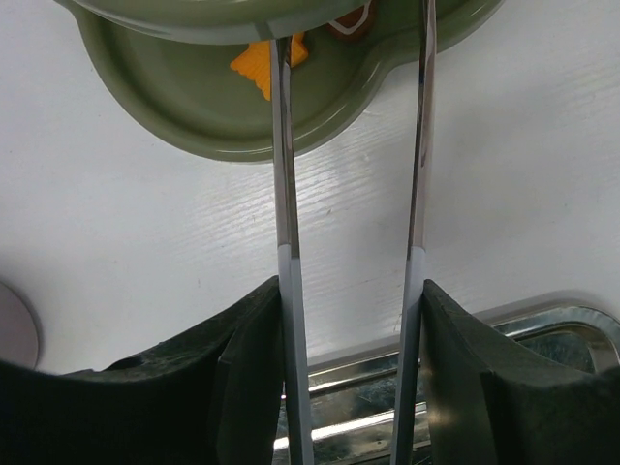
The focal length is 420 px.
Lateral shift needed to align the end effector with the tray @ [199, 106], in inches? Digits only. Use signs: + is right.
-3.4
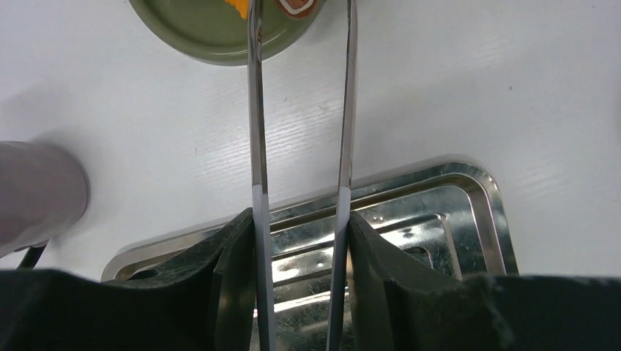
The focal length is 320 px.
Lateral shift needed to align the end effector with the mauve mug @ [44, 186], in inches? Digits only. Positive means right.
-7.9
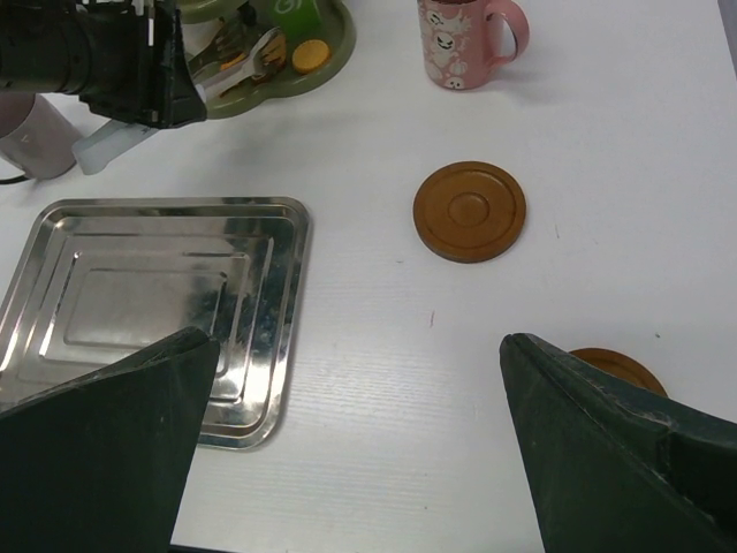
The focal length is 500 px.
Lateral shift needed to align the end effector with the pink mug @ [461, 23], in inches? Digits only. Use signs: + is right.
3.7
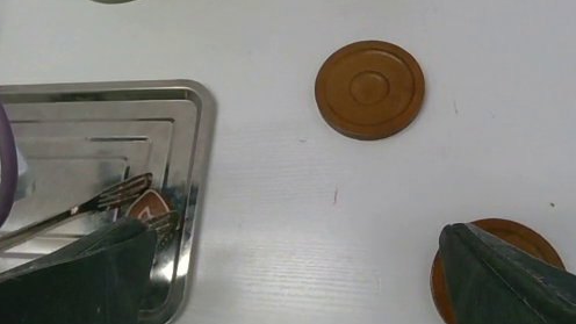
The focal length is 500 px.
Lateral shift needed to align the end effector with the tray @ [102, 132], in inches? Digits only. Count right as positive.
-8.4
